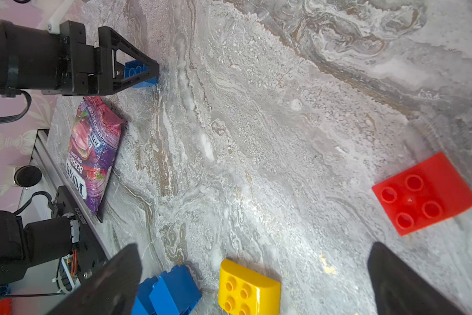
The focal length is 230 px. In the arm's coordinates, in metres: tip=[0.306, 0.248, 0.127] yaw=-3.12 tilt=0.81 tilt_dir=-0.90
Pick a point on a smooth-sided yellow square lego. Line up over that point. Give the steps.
Smooth-sided yellow square lego: at (249, 293)
Spot straight below the gripper: (325, 208)
Error right in the picture ≈ -0.063 m
Error up in the picture ≈ -0.069 m
Picture right, in the arm's axes = (cos(yaw), sin(yaw)) = (cos(-3.12), sin(-3.12)) = (-1.000, -0.022)
Picture up, in the arm's axes = (-sin(yaw), cos(yaw)) = (0.022, -1.000)
Move = error right · picture right + error up · picture up = -0.063 · (-1.000, -0.022) + (-0.069) · (0.022, -1.000) = (0.061, 0.070) m
Goal = tip + move = (0.306, 0.248) + (0.061, 0.070) = (0.367, 0.318) m
Distance to move = √(0.061² + 0.070²) = 0.093 m
Lined up before the move (within 0.02 m)? 0.093 ≥ 0.02, so no
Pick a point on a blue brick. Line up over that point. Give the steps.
Blue brick: at (176, 296)
Spot straight below the gripper: (325, 208)
Error right in the picture ≈ -0.150 m
Error up in the picture ≈ -0.092 m
Picture right, in the arm's axes = (cos(yaw), sin(yaw)) = (cos(-3.12), sin(-3.12)) = (-1.000, -0.022)
Picture up, in the arm's axes = (-sin(yaw), cos(yaw)) = (0.022, -1.000)
Move = error right · picture right + error up · picture up = -0.150 · (-1.000, -0.022) + (-0.092) · (0.022, -1.000) = (0.148, 0.095) m
Goal = tip + move = (0.306, 0.248) + (0.148, 0.095) = (0.454, 0.343) m
Distance to move = √(0.148² + 0.095²) = 0.176 m
Lined up before the move (within 0.02 m)? 0.176 ≥ 0.02, so no
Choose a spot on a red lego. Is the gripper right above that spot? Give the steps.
Red lego: at (427, 194)
Spot straight below the gripper: (325, 208)
Error right in the picture ≈ 0.067 m
Error up in the picture ≈ 0.017 m
Picture right, in the arm's axes = (cos(yaw), sin(yaw)) = (cos(-3.12), sin(-3.12)) = (-1.000, -0.022)
Picture up, in the arm's axes = (-sin(yaw), cos(yaw)) = (0.022, -1.000)
Move = error right · picture right + error up · picture up = 0.067 · (-1.000, -0.022) + 0.017 · (0.022, -1.000) = (-0.067, -0.018) m
Goal = tip + move = (0.306, 0.248) + (-0.067, -0.018) = (0.239, 0.230) m
Distance to move = √((-0.067)² + (-0.018)²) = 0.069 m
Lined up (within 0.02 m)? 0.069 ≥ 0.02, so no
